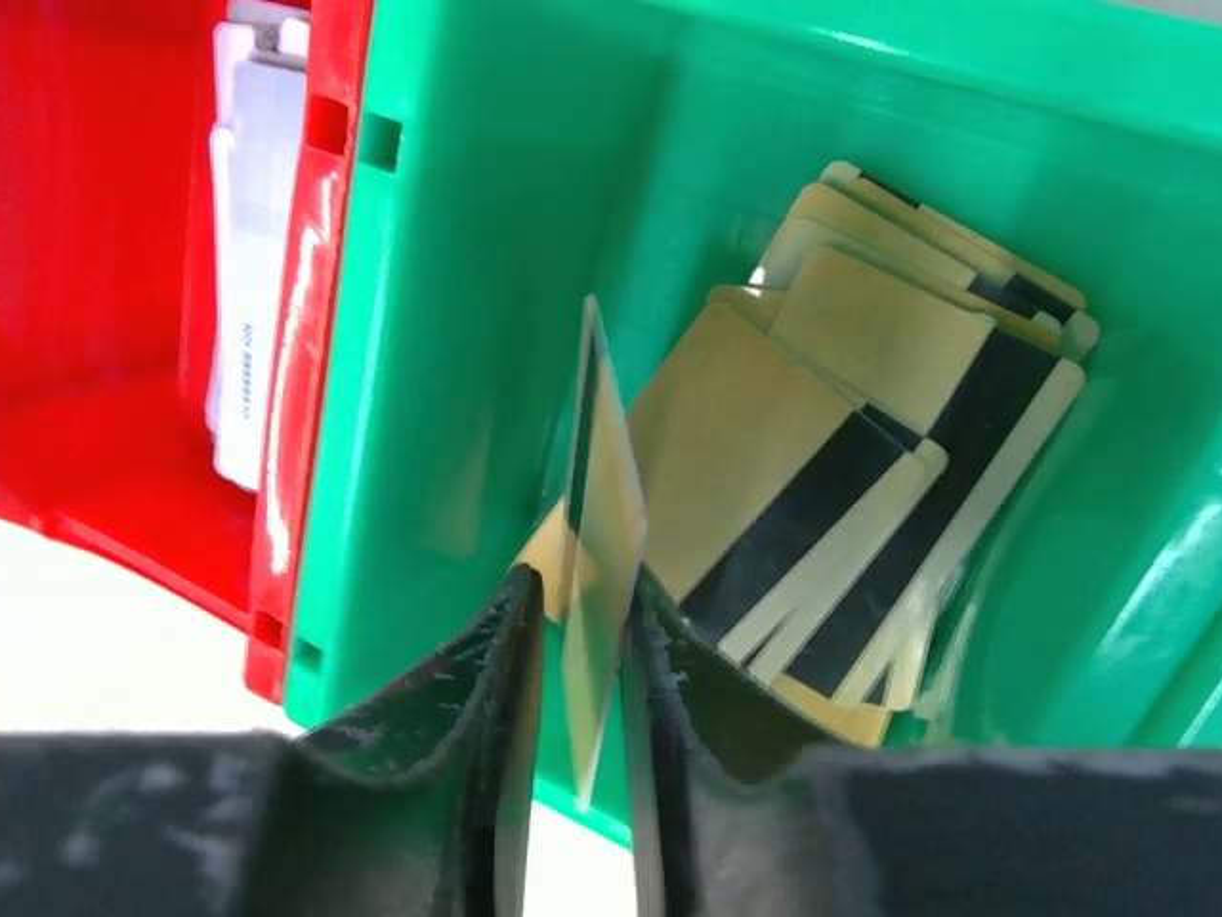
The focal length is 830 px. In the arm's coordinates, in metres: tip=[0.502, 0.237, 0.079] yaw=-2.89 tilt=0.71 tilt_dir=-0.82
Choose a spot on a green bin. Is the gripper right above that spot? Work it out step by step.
Green bin: pixel (520, 191)
Spot straight below the gripper: (646, 520)
Error right in the image ≈ -0.011 m
Error up in the image ≈ 0.066 m
Image right, in the arm's axes = (cos(yaw), sin(yaw)) = (cos(-2.89), sin(-2.89)) = (-0.969, -0.249)
Image up, in the arm's axes = (-sin(yaw), cos(yaw)) = (0.249, -0.969)
Move = error right · image right + error up · image up = -0.011 · (-0.969, -0.249) + 0.066 · (0.249, -0.969) = (0.027, -0.061) m
Goal = tip + move = (0.502, 0.237) + (0.027, -0.061) = (0.529, 0.176) m
Length of the move = √(0.027² + (-0.061)²) = 0.067 m
Lined up (within 0.02 m)? 0.067 ≥ 0.02, so no
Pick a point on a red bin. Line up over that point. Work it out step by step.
Red bin: pixel (4, 230)
Spot straight below the gripper: (646, 520)
Error right in the image ≈ -0.140 m
Error up in the image ≈ 0.061 m
Image right, in the arm's axes = (cos(yaw), sin(yaw)) = (cos(-2.89), sin(-2.89)) = (-0.969, -0.249)
Image up, in the arm's axes = (-sin(yaw), cos(yaw)) = (0.249, -0.969)
Move = error right · image right + error up · image up = -0.140 · (-0.969, -0.249) + 0.061 · (0.249, -0.969) = (0.151, -0.024) m
Goal = tip + move = (0.502, 0.237) + (0.151, -0.024) = (0.653, 0.213) m
Length of the move = √(0.151² + (-0.024)²) = 0.153 m
Lined up to begin with (within 0.02 m)? 0.153 ≥ 0.02, so no
